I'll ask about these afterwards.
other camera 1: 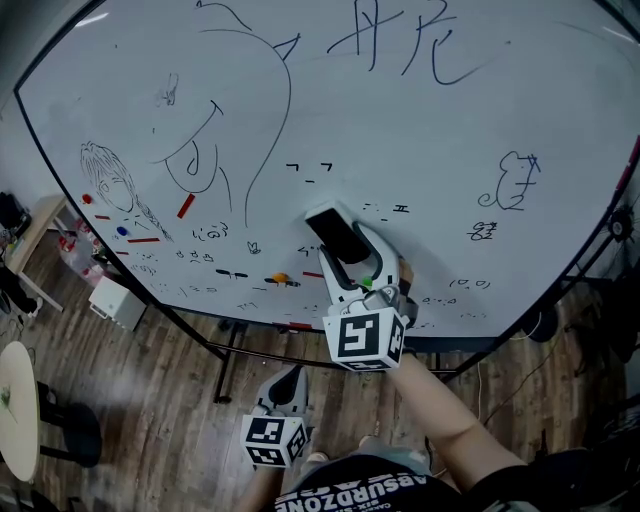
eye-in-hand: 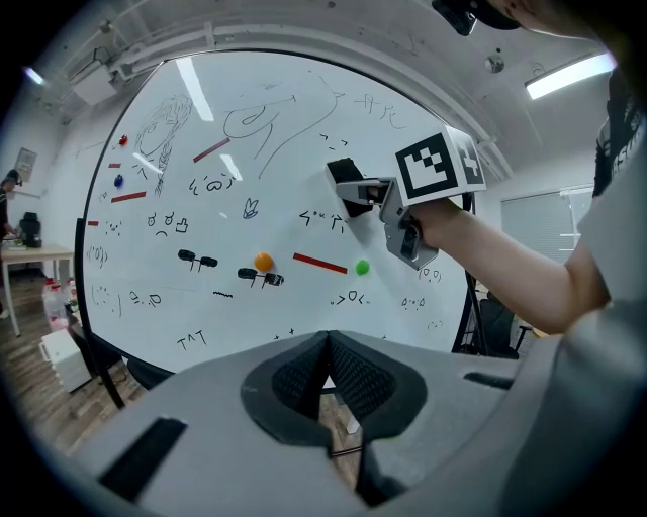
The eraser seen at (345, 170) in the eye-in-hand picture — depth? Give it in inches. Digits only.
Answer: 9.3
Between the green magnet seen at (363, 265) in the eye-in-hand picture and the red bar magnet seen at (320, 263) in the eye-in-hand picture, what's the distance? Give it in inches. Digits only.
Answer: 3.4
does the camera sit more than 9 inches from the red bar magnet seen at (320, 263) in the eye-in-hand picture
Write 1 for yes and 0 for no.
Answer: 1
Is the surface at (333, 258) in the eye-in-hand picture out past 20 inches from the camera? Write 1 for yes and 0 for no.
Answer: 0
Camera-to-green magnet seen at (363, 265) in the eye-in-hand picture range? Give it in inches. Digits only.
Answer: 11.5
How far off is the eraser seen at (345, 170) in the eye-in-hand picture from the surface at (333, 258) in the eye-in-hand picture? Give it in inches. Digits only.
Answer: 6.2
